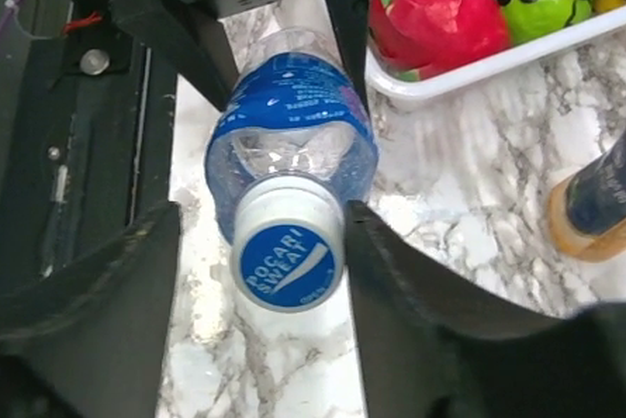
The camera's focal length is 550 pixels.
Is the blue-labelled bottle located at [290, 154] within reach for the gripper fingertips if they can only go 60 mm in a straight line? (yes/no) Yes
Picture-wise, does getting the blue-labelled bottle located at [290, 154] to the white cap located at [287, 262] require moving it down or up? Down
